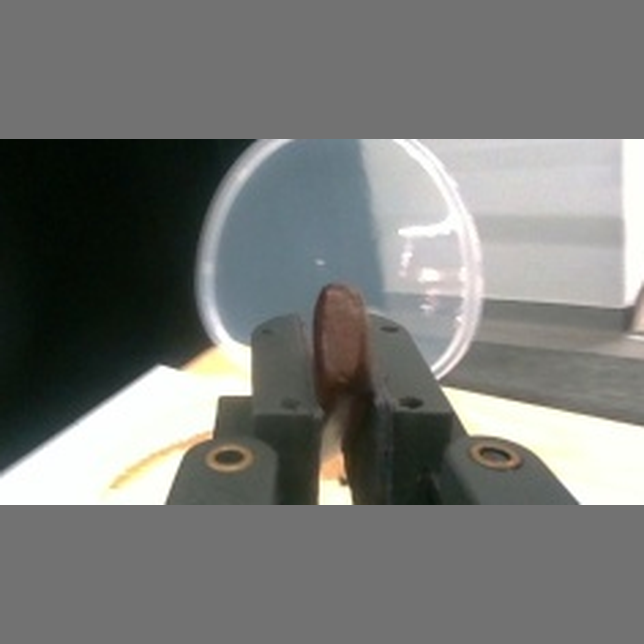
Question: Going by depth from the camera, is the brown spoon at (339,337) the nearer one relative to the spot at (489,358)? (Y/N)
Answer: Y

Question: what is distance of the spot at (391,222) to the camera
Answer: 0.9 ft

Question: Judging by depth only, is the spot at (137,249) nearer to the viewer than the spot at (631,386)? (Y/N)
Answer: Y

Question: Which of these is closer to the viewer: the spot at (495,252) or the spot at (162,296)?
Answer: the spot at (162,296)

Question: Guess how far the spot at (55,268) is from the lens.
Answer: 4.0 ft

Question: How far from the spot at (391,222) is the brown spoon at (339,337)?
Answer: 0.6 ft

